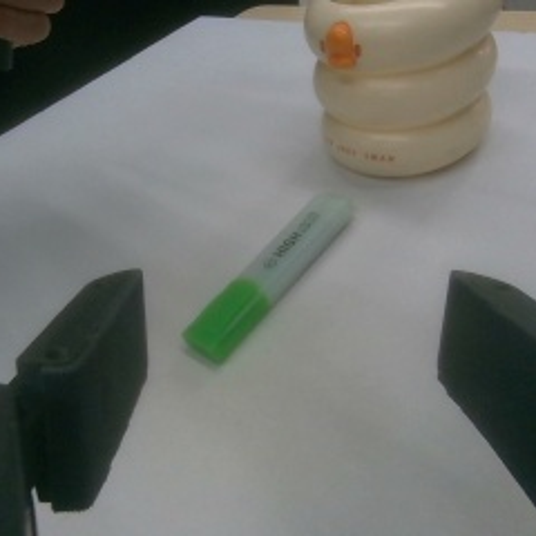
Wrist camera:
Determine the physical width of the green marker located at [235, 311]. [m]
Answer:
0.023 m.
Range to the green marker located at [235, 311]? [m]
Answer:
0.229 m.
